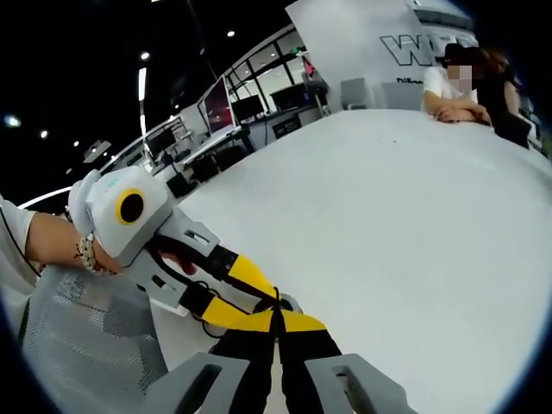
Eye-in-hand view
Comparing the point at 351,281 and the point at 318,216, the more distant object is the point at 318,216.
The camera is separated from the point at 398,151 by 30.2 cm.
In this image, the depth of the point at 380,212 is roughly 19.9 cm.
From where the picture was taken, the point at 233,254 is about 14.6 cm away.
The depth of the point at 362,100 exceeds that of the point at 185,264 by 146.2 cm.
